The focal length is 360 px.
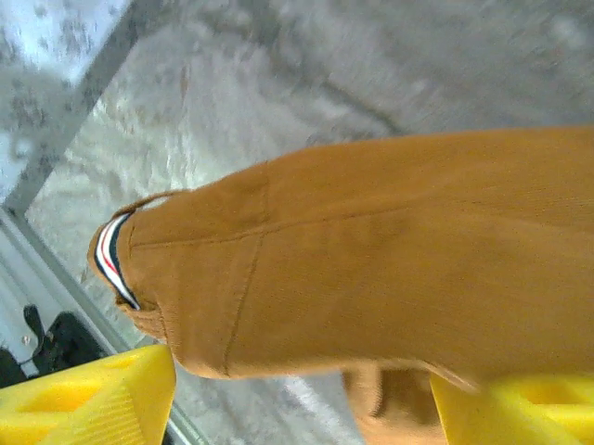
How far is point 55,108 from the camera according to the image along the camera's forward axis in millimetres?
489

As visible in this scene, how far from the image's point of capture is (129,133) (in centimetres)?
43.5

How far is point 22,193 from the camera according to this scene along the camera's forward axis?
49.4 centimetres

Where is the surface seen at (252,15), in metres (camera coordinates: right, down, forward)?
(-0.051, -0.232, 0.401)

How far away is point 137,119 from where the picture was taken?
0.435 m

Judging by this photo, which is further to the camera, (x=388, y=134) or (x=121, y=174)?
(x=121, y=174)

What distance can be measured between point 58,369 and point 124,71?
14.18 inches

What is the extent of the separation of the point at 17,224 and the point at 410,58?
52.4 cm

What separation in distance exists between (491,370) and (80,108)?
22.22 inches

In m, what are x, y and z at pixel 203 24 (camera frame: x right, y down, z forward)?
(-0.112, -0.236, 0.426)

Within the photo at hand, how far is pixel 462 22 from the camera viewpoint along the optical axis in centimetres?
31.1

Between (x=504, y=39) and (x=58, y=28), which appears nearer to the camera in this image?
(x=504, y=39)

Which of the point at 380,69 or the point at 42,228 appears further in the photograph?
the point at 42,228

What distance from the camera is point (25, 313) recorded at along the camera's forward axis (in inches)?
17.00

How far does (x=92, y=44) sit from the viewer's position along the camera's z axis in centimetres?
48.3

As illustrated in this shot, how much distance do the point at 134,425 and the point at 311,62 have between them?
1.158ft

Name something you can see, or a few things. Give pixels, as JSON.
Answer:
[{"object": "trousers", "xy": [370, 251]}]

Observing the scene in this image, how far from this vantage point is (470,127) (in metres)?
0.291
